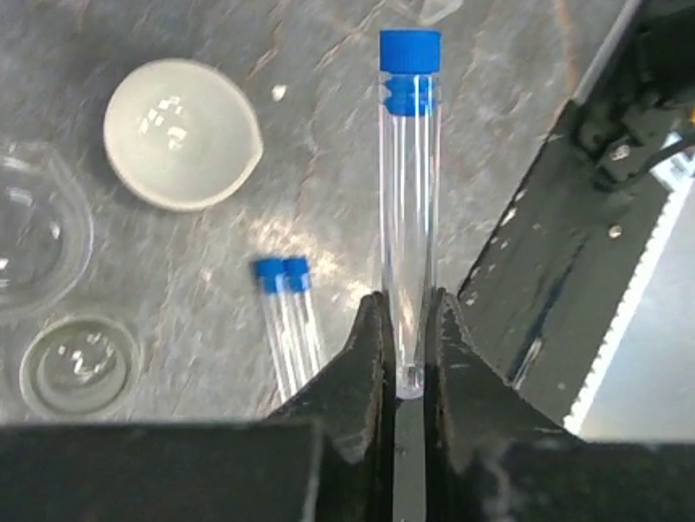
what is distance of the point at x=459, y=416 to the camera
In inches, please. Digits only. 3.0
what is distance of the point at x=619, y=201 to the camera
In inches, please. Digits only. 16.6
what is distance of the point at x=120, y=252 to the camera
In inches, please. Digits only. 11.7
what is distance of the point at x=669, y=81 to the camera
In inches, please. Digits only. 15.5
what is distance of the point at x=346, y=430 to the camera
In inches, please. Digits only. 2.9
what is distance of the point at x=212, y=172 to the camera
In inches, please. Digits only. 11.7
